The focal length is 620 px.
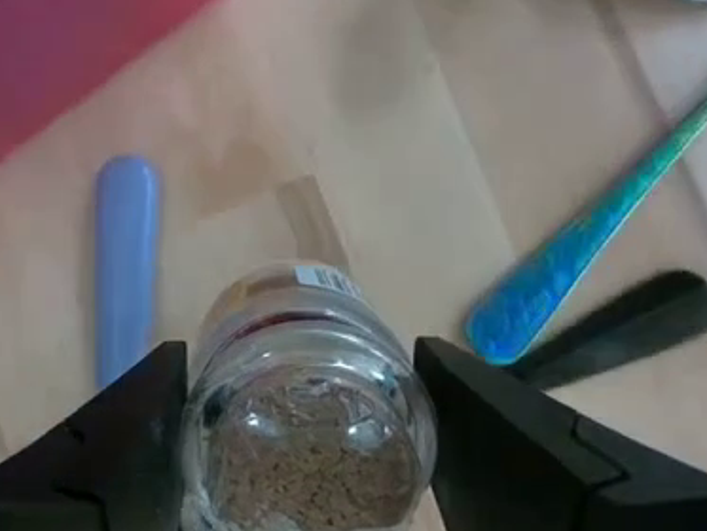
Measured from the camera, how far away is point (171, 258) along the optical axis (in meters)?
0.175

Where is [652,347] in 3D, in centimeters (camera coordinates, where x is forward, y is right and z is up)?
(17.8, 7.9, -2.2)

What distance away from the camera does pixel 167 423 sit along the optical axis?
7.4 cm

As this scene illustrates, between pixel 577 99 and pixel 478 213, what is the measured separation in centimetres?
4.1

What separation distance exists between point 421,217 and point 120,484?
0.432ft

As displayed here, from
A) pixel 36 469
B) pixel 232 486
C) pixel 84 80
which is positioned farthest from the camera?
pixel 84 80

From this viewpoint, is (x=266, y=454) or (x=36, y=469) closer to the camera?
(x=36, y=469)

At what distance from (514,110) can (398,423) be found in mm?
120

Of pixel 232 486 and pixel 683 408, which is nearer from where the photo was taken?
pixel 232 486

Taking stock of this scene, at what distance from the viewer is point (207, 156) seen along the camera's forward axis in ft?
0.578

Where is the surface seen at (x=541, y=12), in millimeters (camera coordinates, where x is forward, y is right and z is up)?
(181, 51, 70)

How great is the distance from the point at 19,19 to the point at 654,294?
0.559 ft

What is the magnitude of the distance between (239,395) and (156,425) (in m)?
0.014

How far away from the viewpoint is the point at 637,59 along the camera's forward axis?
18.1cm

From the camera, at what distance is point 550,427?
3.09 inches

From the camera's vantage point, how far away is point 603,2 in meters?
0.181

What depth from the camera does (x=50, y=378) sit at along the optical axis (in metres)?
0.173

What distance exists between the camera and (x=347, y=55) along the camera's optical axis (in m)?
0.179

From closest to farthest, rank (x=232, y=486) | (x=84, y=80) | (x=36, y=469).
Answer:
(x=36, y=469) < (x=232, y=486) < (x=84, y=80)

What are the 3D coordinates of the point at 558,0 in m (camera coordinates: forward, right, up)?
(0.181, 0.055, 0.073)

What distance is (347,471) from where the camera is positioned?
8.4cm

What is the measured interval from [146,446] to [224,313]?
0.045 meters

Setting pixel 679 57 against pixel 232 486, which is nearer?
pixel 232 486
